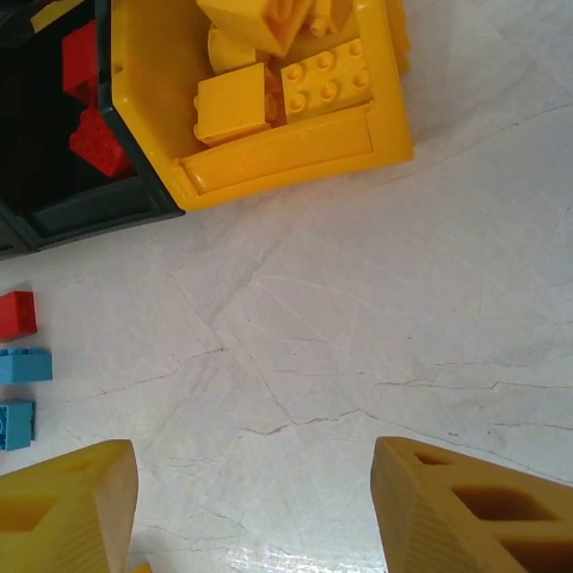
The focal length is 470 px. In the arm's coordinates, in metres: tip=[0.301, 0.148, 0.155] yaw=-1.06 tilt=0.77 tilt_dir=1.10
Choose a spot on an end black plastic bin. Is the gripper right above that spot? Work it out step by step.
End black plastic bin: pixel (18, 118)
Going straight down, the gripper lands at: (398, 403)
Error right in the picture: about -0.216 m
Error up in the picture: about 0.177 m
Picture right, in the arm's axes = (cos(yaw), sin(yaw)) = (cos(-1.06), sin(-1.06)) = (0.489, -0.872)
Picture up, in the arm's axes = (-sin(yaw), cos(yaw)) = (0.872, 0.489)
Move = error right * picture right + error up * picture up = -0.216 * (0.489, -0.872) + 0.177 * (0.872, 0.489) = (0.049, 0.275) m
Goal = tip + move = (0.301, 0.148) + (0.049, 0.275) = (0.350, 0.423) m
Length of the move = sqrt(0.049^2 + 0.275^2) = 0.279 m
Lined up (within 0.02 m)? 0.279 >= 0.02, so no
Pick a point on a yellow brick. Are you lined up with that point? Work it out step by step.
Yellow brick: pixel (328, 82)
Going straight down, the gripper lands at: (398, 403)
Error right in the picture: about -0.017 m
Error up in the picture: about 0.150 m
Picture right, in the arm's axes = (cos(yaw), sin(yaw)) = (cos(-1.06), sin(-1.06)) = (0.489, -0.872)
Picture up, in the arm's axes = (-sin(yaw), cos(yaw)) = (0.872, 0.489)
Move = error right * picture right + error up * picture up = -0.017 * (0.489, -0.872) + 0.150 * (0.872, 0.489) = (0.122, 0.088) m
Goal = tip + move = (0.301, 0.148) + (0.122, 0.088) = (0.423, 0.236) m
Length of the move = sqrt(0.122^2 + 0.088^2) = 0.150 m
Lined up (within 0.02 m)? 0.150 >= 0.02, so no
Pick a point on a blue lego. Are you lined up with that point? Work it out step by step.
Blue lego: pixel (7, 429)
Going straight down, the gripper lands at: (398, 403)
Error right in the picture: about -0.259 m
Error up in the picture: about -0.024 m
Picture right, in the arm's axes = (cos(yaw), sin(yaw)) = (cos(-1.06), sin(-1.06)) = (0.489, -0.872)
Picture up, in the arm's axes = (-sin(yaw), cos(yaw)) = (0.872, 0.489)
Move = error right * picture right + error up * picture up = -0.259 * (0.489, -0.872) + (-0.024) * (0.872, 0.489) = (-0.148, 0.214) m
Goal = tip + move = (0.301, 0.148) + (-0.148, 0.214) = (0.153, 0.362) m
Length of the move = sqrt((-0.148)^2 + 0.214^2) = 0.260 m
Lined up (within 0.02 m)? 0.260 >= 0.02, so no
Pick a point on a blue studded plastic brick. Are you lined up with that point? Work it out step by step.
Blue studded plastic brick: pixel (10, 364)
Going straight down, the gripper lands at: (398, 403)
Error right in the picture: about -0.244 m
Error up in the picture: about 0.020 m
Picture right, in the arm's axes = (cos(yaw), sin(yaw)) = (cos(-1.06), sin(-1.06)) = (0.489, -0.872)
Picture up, in the arm's axes = (-sin(yaw), cos(yaw)) = (0.872, 0.489)
Move = error right * picture right + error up * picture up = -0.244 * (0.489, -0.872) + 0.020 * (0.872, 0.489) = (-0.102, 0.223) m
Goal = tip + move = (0.301, 0.148) + (-0.102, 0.223) = (0.199, 0.371) m
Length of the move = sqrt((-0.102)^2 + 0.223^2) = 0.245 m
Lined up (within 0.02 m)? 0.245 >= 0.02, so no
